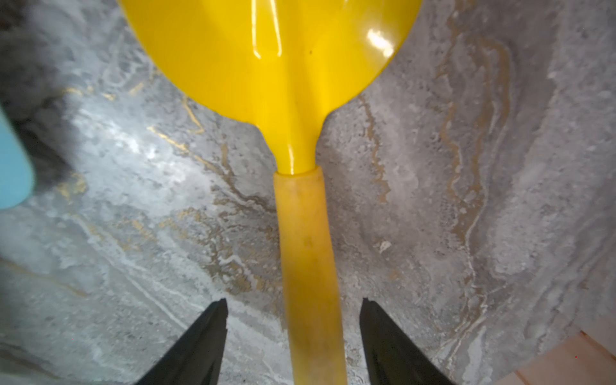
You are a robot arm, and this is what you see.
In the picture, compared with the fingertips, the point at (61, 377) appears lower.
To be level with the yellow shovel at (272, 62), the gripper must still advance 11 millimeters.
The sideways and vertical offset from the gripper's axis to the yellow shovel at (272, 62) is 7 millimeters left and 91 millimeters up.
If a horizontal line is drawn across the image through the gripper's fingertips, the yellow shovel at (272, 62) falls above it.
